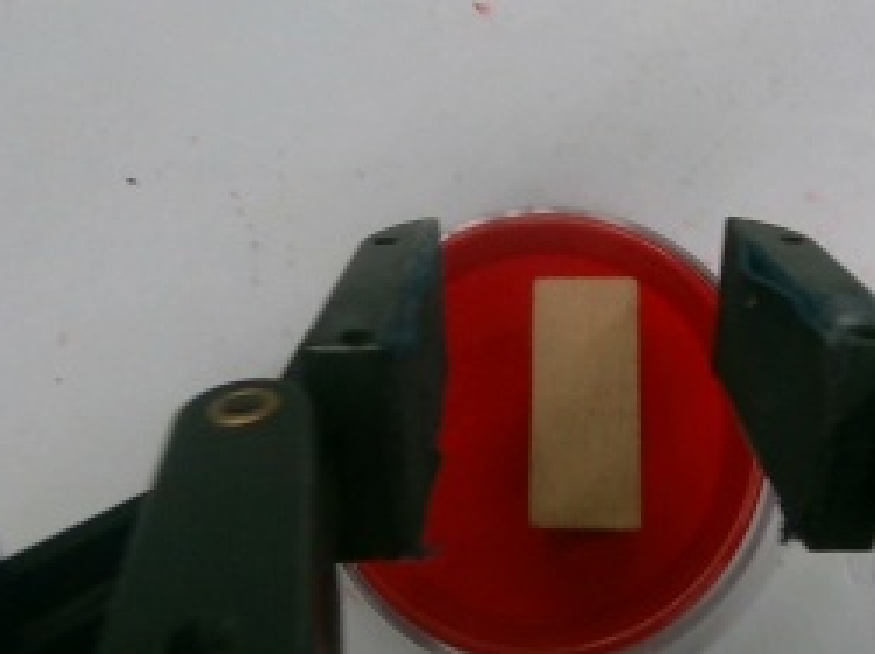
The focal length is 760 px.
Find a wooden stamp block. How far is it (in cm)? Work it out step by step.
Pixel: (589, 403)
Edge pixels: (533, 403), (638, 403)
Size in the image = 638 - 533 = 105 px
Actual size ≈ 1.6 cm
Depth = focal length * actual size / size in the image = 760 * 1.6 / 105 = 11.6 cm
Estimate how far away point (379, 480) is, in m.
0.080
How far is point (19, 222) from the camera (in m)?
0.161
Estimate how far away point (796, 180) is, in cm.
14.9
